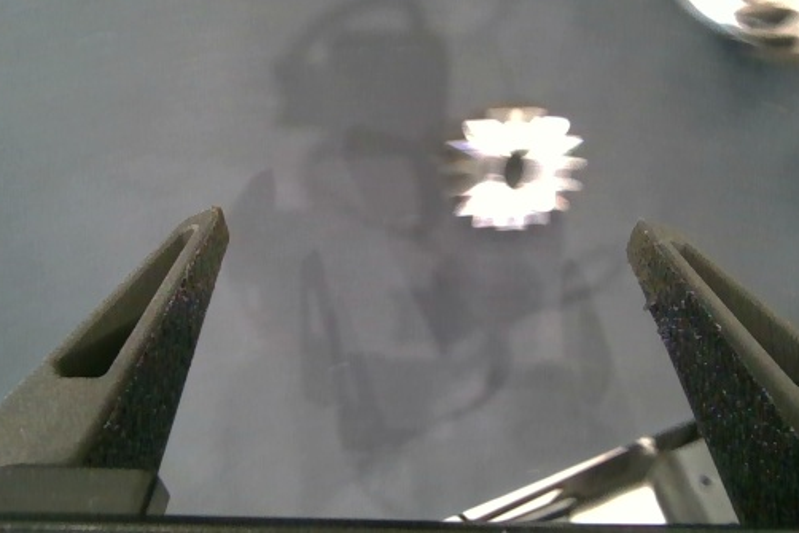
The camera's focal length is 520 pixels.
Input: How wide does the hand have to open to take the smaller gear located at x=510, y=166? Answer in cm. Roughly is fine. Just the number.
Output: 5
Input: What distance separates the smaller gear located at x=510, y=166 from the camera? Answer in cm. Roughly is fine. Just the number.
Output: 20
